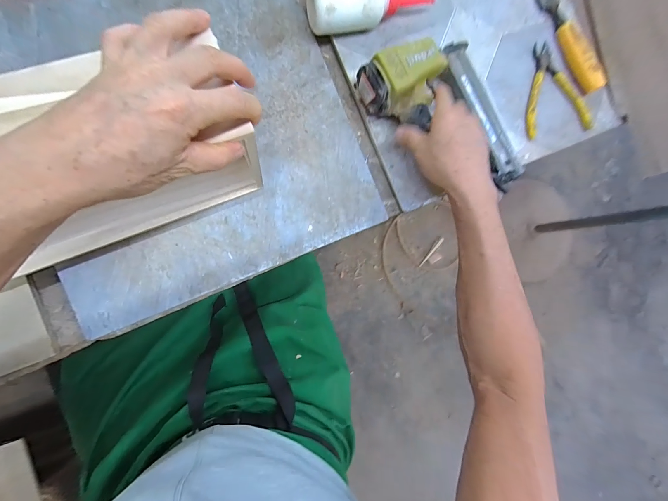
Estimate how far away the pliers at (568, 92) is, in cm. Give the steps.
Edge pixels: (535, 43), (535, 138)
True size across the line of sight ≈ 14.5 cm
Size in the image = 138 - 43 = 95 px
Focal length ≈ 290 px
Distance from the camera = focal length · true size / size in the image = 290 · 14.5 / 95 = 44.3 cm
